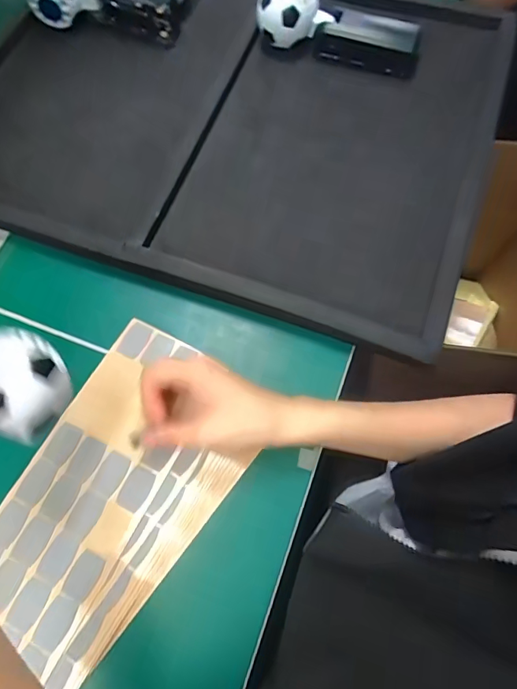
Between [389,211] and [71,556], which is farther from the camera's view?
[389,211]

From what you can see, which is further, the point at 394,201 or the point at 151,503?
the point at 394,201

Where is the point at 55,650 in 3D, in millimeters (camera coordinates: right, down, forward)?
(-139, 208, 297)

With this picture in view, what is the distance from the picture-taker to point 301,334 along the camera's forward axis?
0.386m

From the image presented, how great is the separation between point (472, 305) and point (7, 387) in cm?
91.1

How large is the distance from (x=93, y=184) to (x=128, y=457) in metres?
0.274

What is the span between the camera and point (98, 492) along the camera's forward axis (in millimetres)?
330

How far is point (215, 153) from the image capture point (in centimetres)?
44.2

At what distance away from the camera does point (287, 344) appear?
389 millimetres

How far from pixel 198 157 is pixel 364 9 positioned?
0.795ft

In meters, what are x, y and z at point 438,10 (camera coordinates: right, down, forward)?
(0.193, -0.362, 0.475)

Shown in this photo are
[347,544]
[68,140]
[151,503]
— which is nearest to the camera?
[347,544]

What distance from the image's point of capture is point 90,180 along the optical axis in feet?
1.417

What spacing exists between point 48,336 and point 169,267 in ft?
0.410

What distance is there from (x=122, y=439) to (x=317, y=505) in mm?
294

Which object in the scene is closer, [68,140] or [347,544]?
[347,544]

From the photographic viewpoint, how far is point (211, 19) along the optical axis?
1.633 ft

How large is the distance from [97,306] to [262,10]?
347 millimetres

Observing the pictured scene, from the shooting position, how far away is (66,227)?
38.7 centimetres

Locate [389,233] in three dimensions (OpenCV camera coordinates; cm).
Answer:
(11.6, -10.1, 39.7)

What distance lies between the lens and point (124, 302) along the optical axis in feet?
1.303

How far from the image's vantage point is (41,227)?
38.3cm

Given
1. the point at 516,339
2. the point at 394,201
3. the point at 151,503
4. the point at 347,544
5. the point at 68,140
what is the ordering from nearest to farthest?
the point at 347,544 < the point at 151,503 < the point at 394,201 < the point at 68,140 < the point at 516,339
